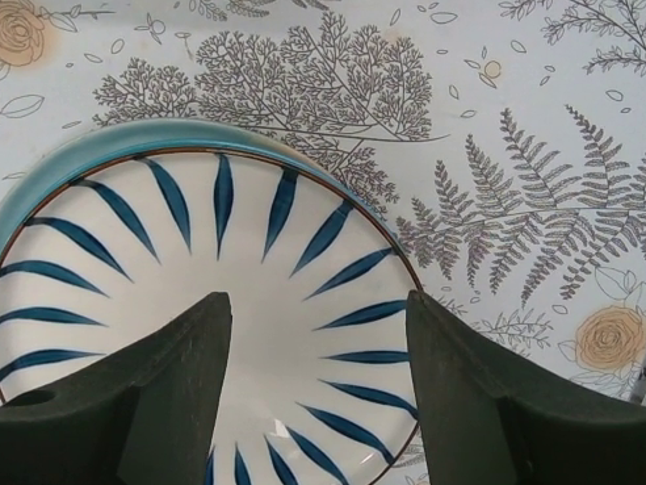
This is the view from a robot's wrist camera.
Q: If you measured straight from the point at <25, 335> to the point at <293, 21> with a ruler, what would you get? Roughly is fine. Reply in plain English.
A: It comes to 19 cm.
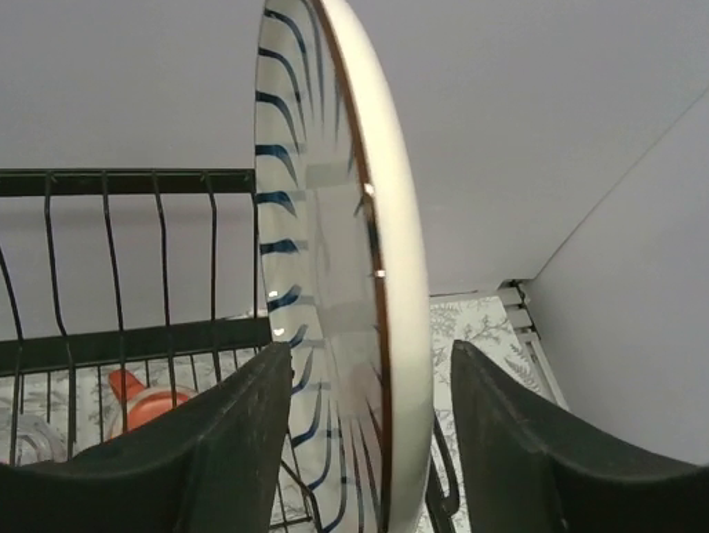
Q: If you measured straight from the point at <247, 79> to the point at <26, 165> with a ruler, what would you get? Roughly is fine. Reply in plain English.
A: It comes to 14 cm.
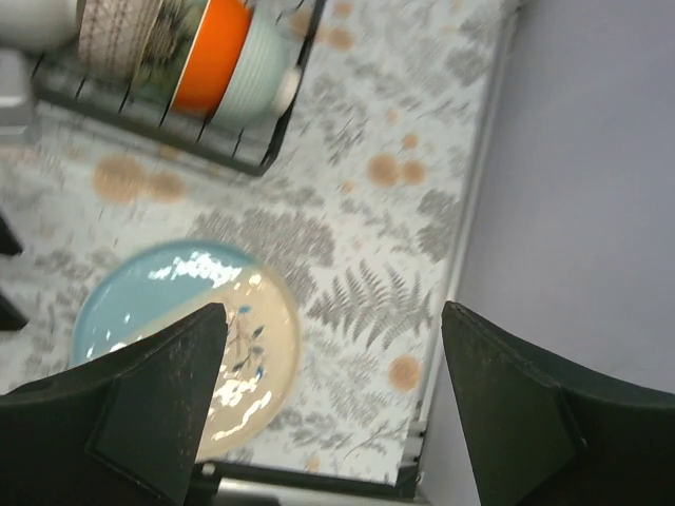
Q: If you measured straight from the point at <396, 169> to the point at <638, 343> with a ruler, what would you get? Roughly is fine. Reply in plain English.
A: It comes to 30 cm.
